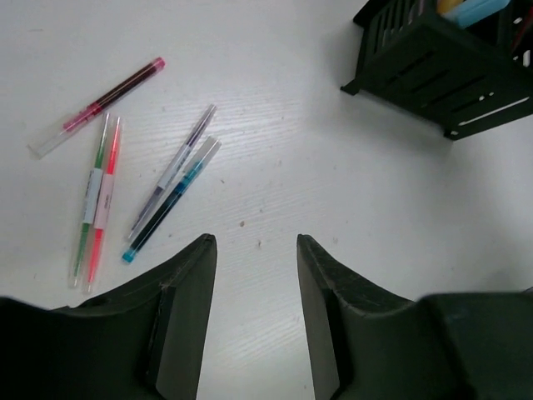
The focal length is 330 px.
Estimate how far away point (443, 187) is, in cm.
43.0
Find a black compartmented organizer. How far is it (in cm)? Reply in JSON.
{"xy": [455, 77], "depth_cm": 32.9}
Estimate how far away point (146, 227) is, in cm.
29.4
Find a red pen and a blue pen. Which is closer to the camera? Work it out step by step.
Red pen: pixel (108, 181), depth ~ 28.4 cm
Blue pen: pixel (210, 147), depth ~ 32.5 cm
Compare the depths: 28.4 < 32.5
Closer: red pen
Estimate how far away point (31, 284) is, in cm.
26.1
